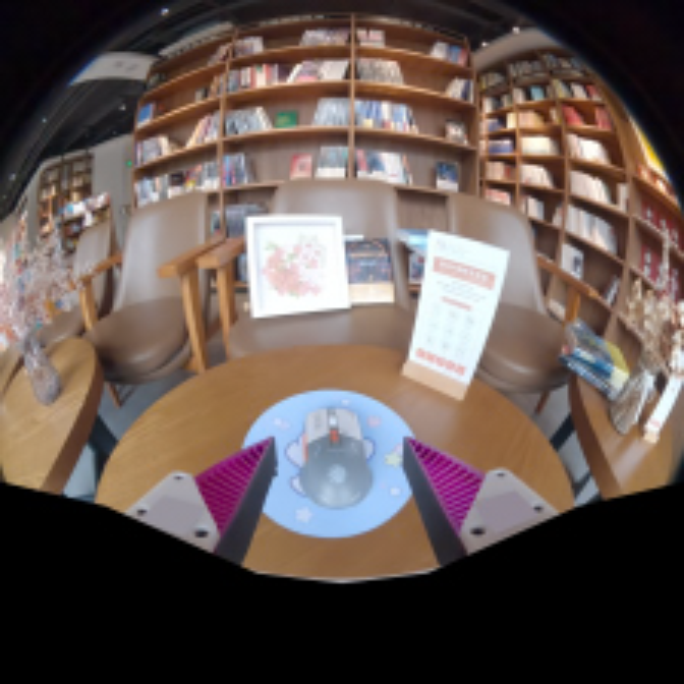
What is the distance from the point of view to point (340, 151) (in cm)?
137.6

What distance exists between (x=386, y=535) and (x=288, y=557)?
9.3 cm

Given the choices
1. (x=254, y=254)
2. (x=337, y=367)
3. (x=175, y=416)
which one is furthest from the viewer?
(x=254, y=254)

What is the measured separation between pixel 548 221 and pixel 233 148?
115.39 inches

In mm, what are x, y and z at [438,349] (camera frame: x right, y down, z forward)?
(136, 12, 364)

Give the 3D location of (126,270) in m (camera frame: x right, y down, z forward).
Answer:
(-0.913, -0.300, 0.816)

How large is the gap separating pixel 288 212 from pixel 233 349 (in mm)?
531

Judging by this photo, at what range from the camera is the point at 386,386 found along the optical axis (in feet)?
1.24

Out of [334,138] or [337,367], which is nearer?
[337,367]

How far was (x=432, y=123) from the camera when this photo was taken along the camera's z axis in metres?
1.42

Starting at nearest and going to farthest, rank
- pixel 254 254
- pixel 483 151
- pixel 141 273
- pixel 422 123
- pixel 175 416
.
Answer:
pixel 175 416
pixel 254 254
pixel 141 273
pixel 422 123
pixel 483 151

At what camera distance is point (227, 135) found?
1254 millimetres

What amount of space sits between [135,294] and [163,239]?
25.7cm

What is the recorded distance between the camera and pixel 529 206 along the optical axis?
1931mm

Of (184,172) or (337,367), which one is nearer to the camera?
(337,367)

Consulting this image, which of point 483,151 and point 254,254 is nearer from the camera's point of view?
point 254,254

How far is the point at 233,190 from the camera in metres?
1.63

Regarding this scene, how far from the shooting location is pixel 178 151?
1210mm

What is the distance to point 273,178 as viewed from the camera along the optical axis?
1673 mm

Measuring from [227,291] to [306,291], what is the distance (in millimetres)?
232

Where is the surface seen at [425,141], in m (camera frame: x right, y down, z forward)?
(0.574, -1.368, 1.384)

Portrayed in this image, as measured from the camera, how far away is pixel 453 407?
343 mm

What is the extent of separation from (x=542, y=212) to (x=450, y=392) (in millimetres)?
2767
